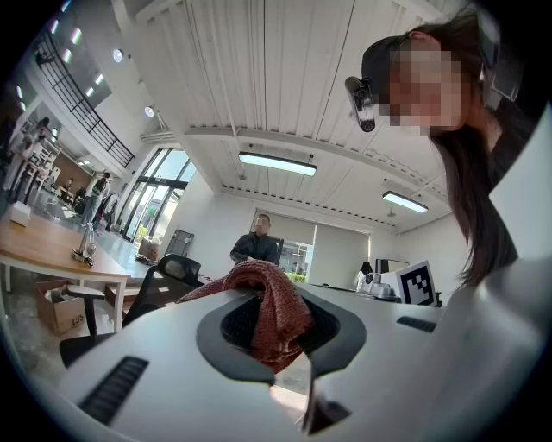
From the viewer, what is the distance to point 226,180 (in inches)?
131.33

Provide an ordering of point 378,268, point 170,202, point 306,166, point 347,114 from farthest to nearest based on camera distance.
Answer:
point 170,202 > point 378,268 > point 306,166 > point 347,114

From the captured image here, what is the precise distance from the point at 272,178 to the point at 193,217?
8.095 ft

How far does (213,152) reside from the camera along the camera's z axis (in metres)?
2.337

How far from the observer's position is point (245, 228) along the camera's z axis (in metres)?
3.379

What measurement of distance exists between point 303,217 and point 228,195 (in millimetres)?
2236

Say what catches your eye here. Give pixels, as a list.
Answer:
- ceiling [285,78]

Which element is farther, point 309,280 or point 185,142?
point 309,280

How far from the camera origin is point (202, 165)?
2.479 m

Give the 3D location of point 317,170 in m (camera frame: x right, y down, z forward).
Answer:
(0.778, -0.899, 2.248)

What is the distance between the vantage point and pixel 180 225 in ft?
10.660

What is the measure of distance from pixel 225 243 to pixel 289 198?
2044mm

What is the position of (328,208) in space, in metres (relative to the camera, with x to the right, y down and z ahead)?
(1.445, -0.301, 3.421)

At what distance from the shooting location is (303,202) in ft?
11.387

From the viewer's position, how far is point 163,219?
367.5 cm

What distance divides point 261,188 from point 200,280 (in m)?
2.807

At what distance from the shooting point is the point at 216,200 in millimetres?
3561
